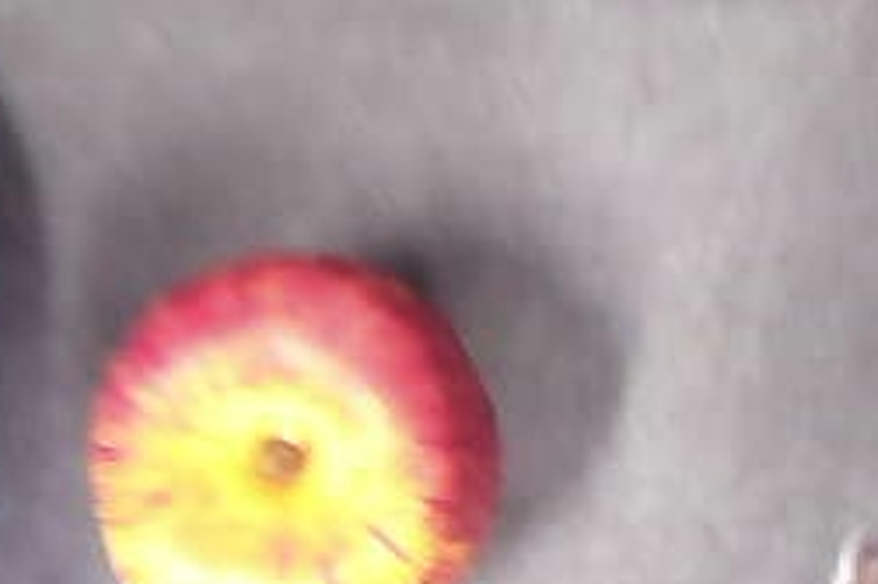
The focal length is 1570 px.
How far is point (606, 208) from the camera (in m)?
0.310
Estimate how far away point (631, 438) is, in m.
0.299
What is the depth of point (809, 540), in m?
0.285
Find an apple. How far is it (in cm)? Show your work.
Pixel: (295, 438)
Opposite edges: (89, 459), (498, 459)
Size in the image = 498 - 89 = 409 px
Physical size ≈ 6.9 cm
Distance = focal length × physical size / size in the image = 1570 × 6.9 / 409 = 26.5 cm
